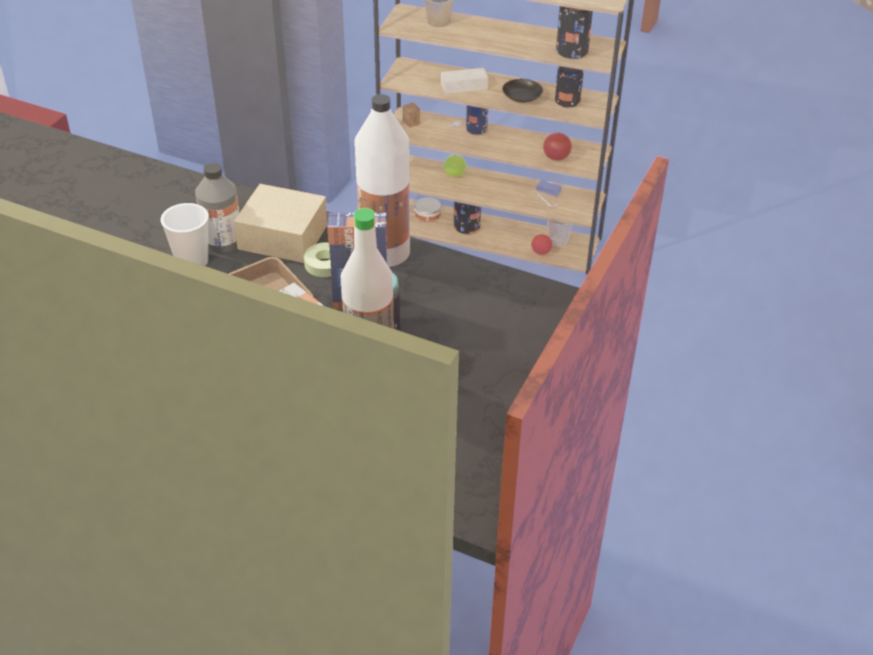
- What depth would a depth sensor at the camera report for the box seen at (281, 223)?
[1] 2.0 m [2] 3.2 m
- 1
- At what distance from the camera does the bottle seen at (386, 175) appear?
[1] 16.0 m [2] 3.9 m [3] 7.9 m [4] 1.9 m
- 4
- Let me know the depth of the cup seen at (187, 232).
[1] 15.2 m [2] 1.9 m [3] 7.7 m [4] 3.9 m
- 2
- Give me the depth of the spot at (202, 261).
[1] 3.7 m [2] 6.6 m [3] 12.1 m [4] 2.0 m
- 4
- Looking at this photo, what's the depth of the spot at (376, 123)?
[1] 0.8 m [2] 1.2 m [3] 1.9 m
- 3
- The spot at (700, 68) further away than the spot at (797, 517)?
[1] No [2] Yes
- 2
